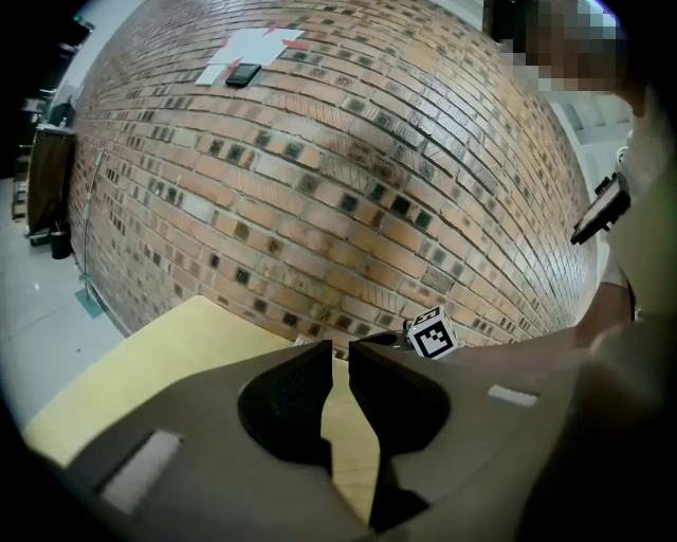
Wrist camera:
(1) Is the spot at (231,237) less than 0.3 m from the camera?
Options: No | Yes
Solution: No
(2) Depth to the spot at (309,143), please.
Options: 0.329 m | 0.500 m
Solution: 0.329 m
(3) Depth reading at the spot at (475,179)?
Options: 0.358 m | 0.165 m
Solution: 0.358 m
(4) How much deeper does the spot at (326,288) sit in the image than the spot at (382,194)?
Options: 0.060 m | 0.286 m | 0.131 m | 0.027 m
Solution: 0.060 m
(5) The spot at (475,179) to the spot at (231,237), how far?
Options: 0.280 m | 1.179 m | 0.452 m | 0.730 m
Solution: 0.730 m
(6) What is the distance between the spot at (226,260) and the spot at (309,143), measured point to point?
Options: 1.206 m | 0.384 m | 0.680 m
Solution: 0.384 m
(7) Give me the depth of the spot at (306,273).
Options: 0.416 m | 0.209 m | 0.295 m | 0.586 m
Solution: 0.416 m
